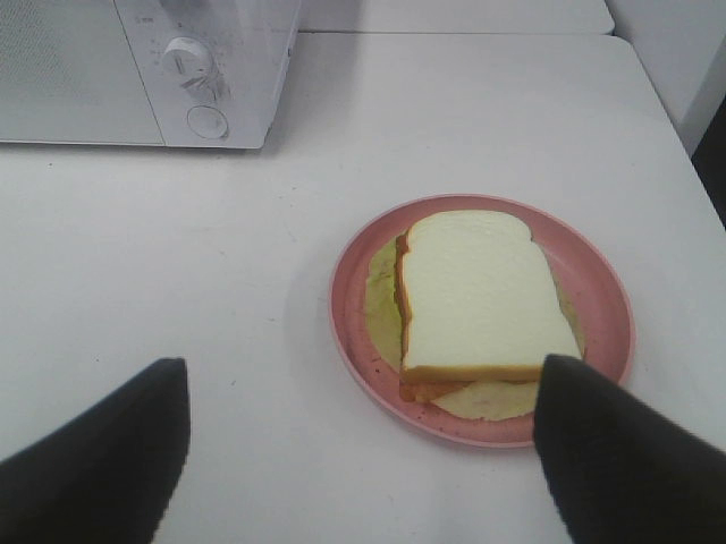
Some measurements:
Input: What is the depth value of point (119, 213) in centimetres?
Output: Around 49.9 cm
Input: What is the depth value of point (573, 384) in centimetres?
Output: Around 10.3 cm
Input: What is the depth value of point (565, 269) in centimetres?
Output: Around 44.3 cm
